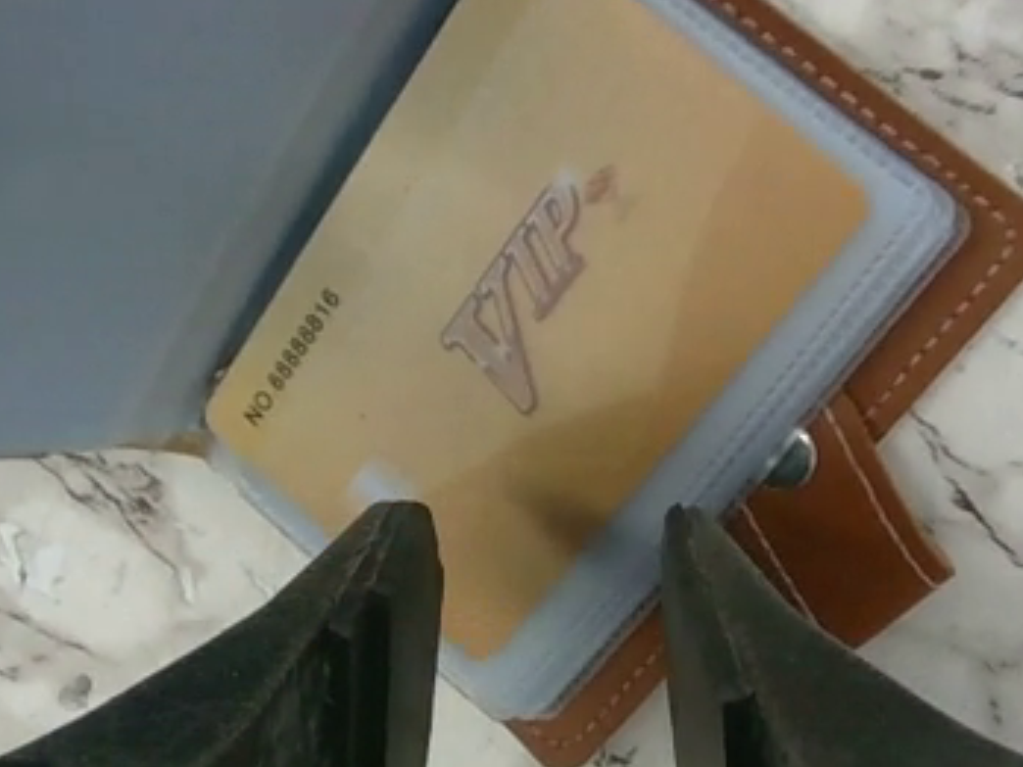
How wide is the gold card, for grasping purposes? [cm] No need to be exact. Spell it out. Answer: Five centimetres
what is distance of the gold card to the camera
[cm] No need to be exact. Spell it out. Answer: Sixteen centimetres
